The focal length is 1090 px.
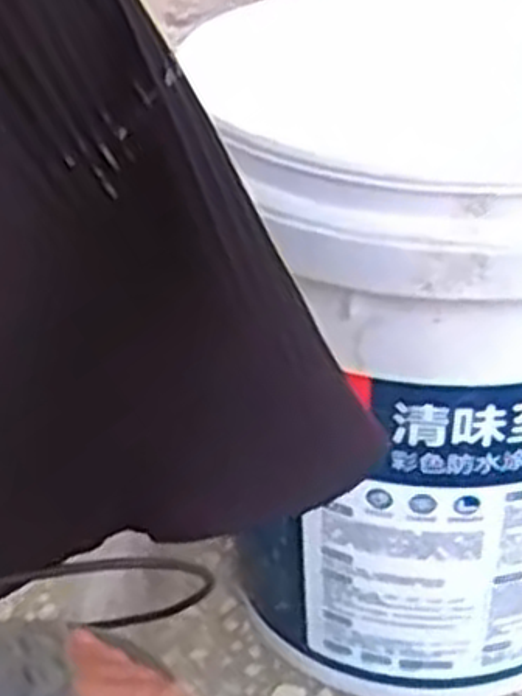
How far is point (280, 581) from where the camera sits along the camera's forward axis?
0.656 meters

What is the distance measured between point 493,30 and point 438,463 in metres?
0.288

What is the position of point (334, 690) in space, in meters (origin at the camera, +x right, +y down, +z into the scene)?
(0.047, 0.215, 0.675)

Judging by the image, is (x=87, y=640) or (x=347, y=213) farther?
(x=87, y=640)

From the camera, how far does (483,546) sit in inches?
22.96

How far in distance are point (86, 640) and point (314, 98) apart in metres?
0.389

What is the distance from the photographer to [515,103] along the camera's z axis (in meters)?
0.682

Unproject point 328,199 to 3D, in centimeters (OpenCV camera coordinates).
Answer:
(3.0, -6.3, 47.1)

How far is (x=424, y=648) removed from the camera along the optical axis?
24.79 inches

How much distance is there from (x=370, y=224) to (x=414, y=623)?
263 millimetres

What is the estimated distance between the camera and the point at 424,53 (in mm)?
697

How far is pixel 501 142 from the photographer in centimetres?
69.1

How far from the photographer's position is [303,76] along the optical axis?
74.1 cm

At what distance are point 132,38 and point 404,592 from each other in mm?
399

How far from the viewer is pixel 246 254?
31.9 cm

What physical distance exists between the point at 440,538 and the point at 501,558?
4.1cm

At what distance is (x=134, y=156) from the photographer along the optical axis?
0.310 m

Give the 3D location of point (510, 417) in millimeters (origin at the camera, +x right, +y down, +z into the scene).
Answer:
(123, 34, 530)

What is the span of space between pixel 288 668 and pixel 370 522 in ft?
0.543
